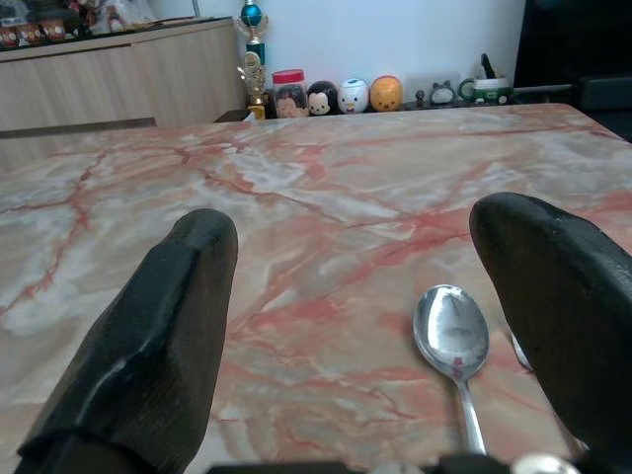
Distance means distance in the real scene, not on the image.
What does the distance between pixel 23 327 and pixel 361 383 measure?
0.25m

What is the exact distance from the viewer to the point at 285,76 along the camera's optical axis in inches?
46.71

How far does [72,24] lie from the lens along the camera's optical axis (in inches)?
37.05

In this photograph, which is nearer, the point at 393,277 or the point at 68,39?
the point at 393,277

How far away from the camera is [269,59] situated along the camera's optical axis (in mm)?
1359

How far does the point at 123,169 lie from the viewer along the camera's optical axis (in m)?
0.59

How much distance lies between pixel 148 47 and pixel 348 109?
64.6cm

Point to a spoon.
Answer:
(453, 337)

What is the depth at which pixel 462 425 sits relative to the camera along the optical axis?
18.6 cm

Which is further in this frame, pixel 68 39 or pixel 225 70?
pixel 225 70

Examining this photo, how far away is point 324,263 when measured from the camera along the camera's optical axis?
0.32 metres

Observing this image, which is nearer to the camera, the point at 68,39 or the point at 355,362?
the point at 355,362

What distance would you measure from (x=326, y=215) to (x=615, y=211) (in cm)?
25.4

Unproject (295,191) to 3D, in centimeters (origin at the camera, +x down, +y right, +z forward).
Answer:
(-5.0, -2.0, 44.3)

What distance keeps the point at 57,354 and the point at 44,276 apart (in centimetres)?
11.7

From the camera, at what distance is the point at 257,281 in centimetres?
30.4

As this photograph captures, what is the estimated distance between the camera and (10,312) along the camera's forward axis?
306 mm

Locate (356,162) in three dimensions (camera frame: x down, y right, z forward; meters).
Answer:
(-0.094, 0.056, 0.500)
